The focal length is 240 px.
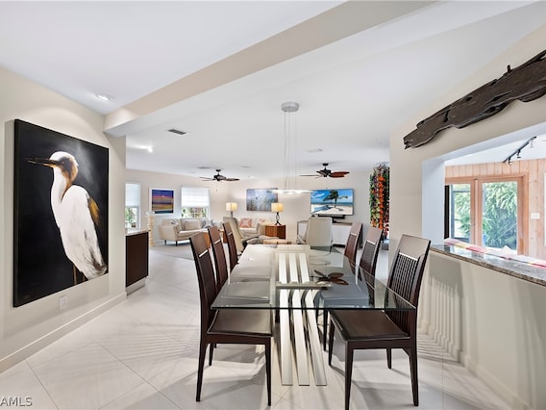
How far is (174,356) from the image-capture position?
6.83 ft

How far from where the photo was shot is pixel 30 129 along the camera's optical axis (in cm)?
200

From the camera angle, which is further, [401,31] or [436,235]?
[436,235]

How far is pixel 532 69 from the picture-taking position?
1372 millimetres

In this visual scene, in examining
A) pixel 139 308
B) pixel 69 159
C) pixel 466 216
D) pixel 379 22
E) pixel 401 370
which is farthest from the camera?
pixel 466 216

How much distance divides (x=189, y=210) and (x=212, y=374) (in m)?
7.82

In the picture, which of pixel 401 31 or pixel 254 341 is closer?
pixel 401 31

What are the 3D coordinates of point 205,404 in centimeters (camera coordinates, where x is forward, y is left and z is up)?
(158, 44, -129)

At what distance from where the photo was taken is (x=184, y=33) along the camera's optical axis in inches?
58.5

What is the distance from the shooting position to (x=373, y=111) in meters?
2.67

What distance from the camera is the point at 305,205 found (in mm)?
8635

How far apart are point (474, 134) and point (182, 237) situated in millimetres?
7222

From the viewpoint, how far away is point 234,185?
10064 millimetres

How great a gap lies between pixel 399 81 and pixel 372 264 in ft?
5.50

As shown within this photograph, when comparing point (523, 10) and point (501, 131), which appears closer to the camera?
point (523, 10)

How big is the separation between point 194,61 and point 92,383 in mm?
2469

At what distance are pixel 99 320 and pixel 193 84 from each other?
2.70 meters

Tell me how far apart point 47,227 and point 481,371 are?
12.1 feet

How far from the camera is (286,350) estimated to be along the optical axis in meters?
2.04

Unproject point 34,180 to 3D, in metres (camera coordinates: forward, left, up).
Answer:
(2.03, 2.01, 0.21)

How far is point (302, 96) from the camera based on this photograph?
2.35 meters

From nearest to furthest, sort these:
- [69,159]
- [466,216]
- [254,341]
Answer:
[254,341] → [69,159] → [466,216]

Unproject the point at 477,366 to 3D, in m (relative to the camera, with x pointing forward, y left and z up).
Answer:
(1.84, -1.53, -1.21)
